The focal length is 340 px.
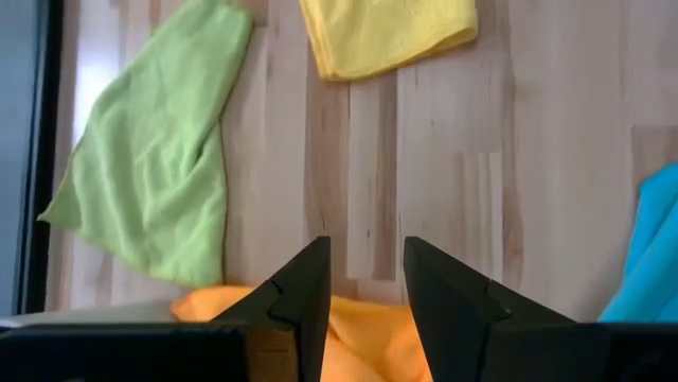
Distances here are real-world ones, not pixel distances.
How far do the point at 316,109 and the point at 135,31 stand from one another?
245mm

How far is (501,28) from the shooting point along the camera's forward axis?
0.294 metres

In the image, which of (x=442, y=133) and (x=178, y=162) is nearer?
(x=442, y=133)

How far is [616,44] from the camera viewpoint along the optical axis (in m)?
0.272

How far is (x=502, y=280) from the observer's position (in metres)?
0.282

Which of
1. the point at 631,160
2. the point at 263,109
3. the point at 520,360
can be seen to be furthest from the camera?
the point at 263,109

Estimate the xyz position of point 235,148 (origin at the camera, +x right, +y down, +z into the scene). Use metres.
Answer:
(-0.107, -0.047, 0.349)

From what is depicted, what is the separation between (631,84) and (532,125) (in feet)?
0.255

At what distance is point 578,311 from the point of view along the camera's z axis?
0.875 ft

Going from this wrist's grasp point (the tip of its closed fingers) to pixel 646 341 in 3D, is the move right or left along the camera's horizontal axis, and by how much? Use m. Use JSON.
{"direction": "right", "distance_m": 0.022}

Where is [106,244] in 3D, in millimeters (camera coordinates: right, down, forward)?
(-262, 56, 379)

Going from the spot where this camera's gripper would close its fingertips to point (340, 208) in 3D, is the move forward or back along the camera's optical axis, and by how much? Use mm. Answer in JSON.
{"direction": "forward", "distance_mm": 209}

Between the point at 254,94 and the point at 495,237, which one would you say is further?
the point at 254,94

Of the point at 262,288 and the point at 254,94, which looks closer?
the point at 262,288

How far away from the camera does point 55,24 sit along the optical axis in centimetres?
41.6

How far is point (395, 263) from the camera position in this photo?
0.996ft

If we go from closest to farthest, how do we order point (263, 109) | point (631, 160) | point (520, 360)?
point (520, 360)
point (631, 160)
point (263, 109)

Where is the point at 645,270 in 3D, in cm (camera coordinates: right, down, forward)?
(21.6, 5.4, 24.1)

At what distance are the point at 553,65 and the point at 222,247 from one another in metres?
0.342

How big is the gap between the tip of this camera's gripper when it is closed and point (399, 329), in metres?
0.204

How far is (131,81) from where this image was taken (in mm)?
378

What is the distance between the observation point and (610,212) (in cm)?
26.5

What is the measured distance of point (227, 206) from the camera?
0.347 meters

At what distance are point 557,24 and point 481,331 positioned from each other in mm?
318

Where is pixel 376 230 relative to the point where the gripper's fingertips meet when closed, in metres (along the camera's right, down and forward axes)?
(0.022, 0.014, 0.200)

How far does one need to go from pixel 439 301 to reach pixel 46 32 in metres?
0.548
